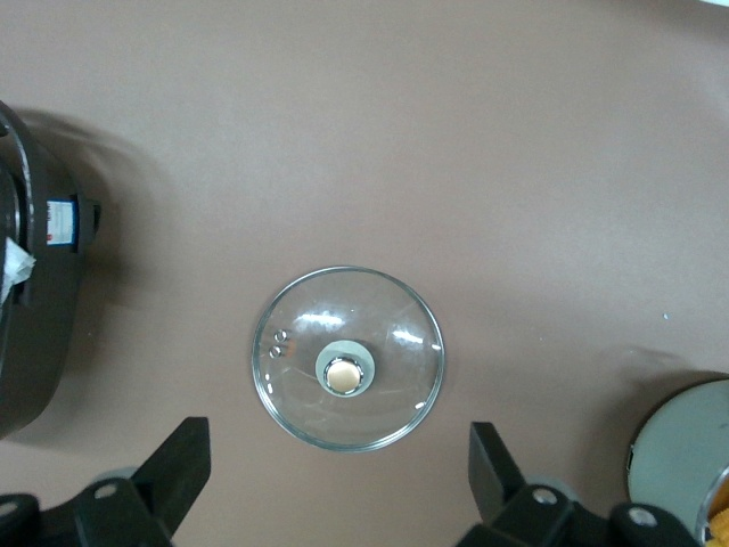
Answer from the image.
Question: On which side, left or right, of the fingers is the lid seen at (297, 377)? Answer in a sentence.
Answer: The lid lies to the gripper's left.

Question: If the hand keeps moving straight where it points, how far until the fingertips are level with the lid? (in m) Answer in a sentence.
Answer: The remaining forward travel before the fingers are even with the lid is 0.392 metres.

